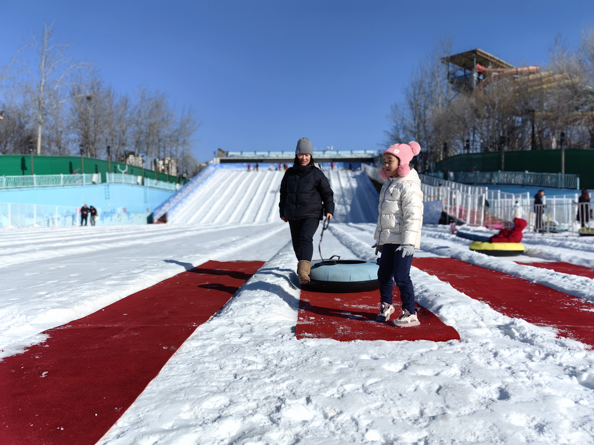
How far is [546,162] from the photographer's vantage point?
29469 millimetres

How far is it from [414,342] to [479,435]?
1136 mm

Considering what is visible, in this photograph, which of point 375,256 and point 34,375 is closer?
point 34,375

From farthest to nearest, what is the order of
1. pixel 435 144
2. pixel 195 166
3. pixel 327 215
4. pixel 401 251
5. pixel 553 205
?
1. pixel 195 166
2. pixel 435 144
3. pixel 553 205
4. pixel 327 215
5. pixel 401 251

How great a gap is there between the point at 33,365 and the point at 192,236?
12082mm

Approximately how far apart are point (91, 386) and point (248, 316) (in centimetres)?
135

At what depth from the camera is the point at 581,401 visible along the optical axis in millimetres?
1961

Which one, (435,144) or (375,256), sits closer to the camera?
(375,256)

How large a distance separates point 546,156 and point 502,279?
28.4 meters

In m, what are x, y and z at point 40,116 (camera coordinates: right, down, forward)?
(-20.42, -8.41, 35.09)

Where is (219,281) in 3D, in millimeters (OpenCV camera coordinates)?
(-978, 739, 5555)

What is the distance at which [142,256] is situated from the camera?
8.09 metres

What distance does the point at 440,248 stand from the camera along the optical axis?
9.48m

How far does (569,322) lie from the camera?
3367 millimetres

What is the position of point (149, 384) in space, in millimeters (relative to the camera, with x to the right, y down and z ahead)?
(-734, 805, 2193)

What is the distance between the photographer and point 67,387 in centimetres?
221

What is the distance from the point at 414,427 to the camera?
177 cm

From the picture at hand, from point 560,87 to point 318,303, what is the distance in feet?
129

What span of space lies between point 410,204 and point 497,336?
1077mm

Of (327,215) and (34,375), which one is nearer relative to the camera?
(34,375)

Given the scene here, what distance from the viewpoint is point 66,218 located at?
2473cm

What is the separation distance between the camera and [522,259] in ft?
25.4

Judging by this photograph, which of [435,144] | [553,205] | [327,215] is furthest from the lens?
[435,144]
